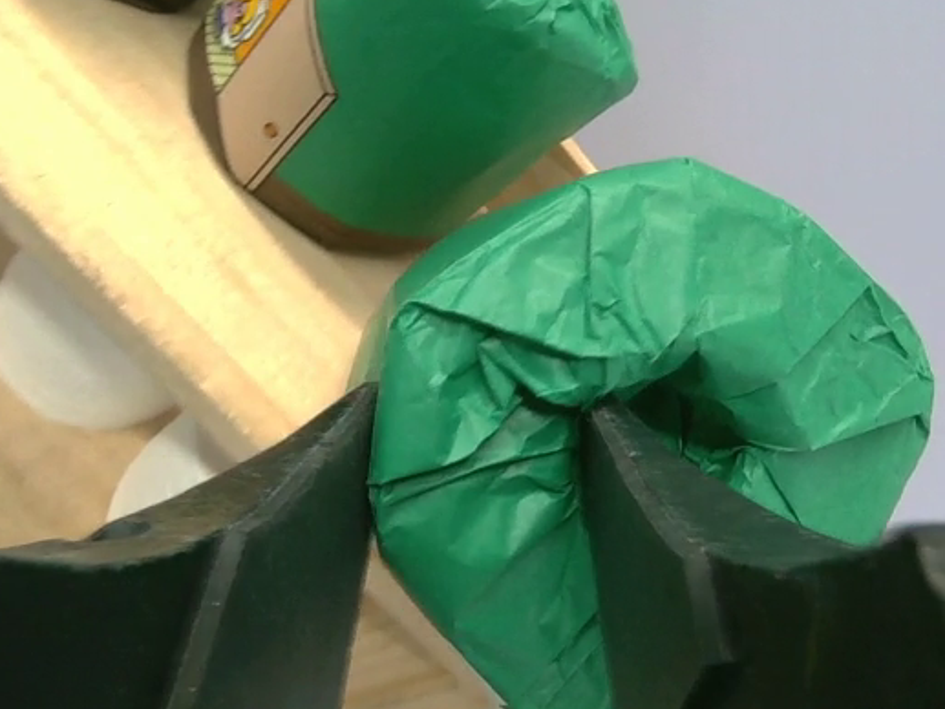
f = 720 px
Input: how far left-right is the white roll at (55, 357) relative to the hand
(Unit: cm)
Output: I'd say 21.0 centimetres left.
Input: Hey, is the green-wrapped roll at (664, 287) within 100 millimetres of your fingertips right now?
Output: Yes.
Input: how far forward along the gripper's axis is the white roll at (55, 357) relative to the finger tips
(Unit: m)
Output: About 0.118 metres, forward only.
